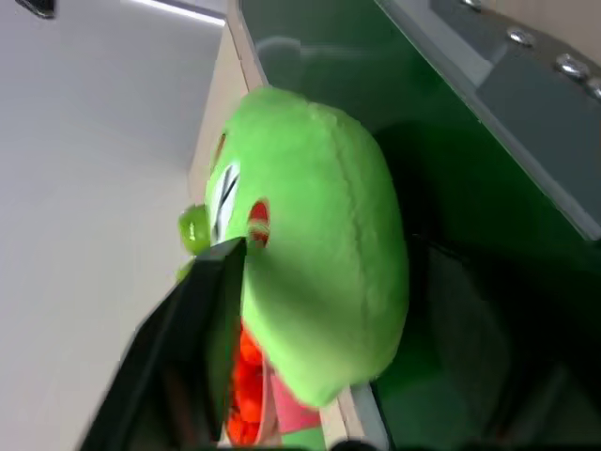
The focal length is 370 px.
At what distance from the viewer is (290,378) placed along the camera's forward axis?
0.334 feet

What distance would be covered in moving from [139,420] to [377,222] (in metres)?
0.061

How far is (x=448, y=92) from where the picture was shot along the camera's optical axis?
0.312 ft

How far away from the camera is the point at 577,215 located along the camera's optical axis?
69 mm

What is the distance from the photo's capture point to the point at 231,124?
0.449 feet

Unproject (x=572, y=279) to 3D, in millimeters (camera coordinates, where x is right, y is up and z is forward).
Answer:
(53, -10, 70)

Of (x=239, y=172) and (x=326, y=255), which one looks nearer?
(x=326, y=255)

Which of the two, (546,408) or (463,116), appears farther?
(463,116)

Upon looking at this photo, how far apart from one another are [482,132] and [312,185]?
4.2 cm

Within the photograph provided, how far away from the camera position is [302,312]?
91 millimetres

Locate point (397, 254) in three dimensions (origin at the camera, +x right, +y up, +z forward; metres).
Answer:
(0.023, -0.006, 0.088)

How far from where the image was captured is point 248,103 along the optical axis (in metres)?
0.133

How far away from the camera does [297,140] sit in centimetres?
9.7

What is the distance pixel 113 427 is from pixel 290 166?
0.068 meters

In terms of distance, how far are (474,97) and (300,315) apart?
0.224ft

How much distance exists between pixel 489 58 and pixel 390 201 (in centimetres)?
4.5

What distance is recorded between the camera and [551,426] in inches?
2.52

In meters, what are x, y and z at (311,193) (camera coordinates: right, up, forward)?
(0.003, 0.008, 0.091)

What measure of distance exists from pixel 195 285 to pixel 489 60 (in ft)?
0.293

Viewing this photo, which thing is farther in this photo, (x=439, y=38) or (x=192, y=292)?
(x=439, y=38)

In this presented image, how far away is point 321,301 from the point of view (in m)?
0.088
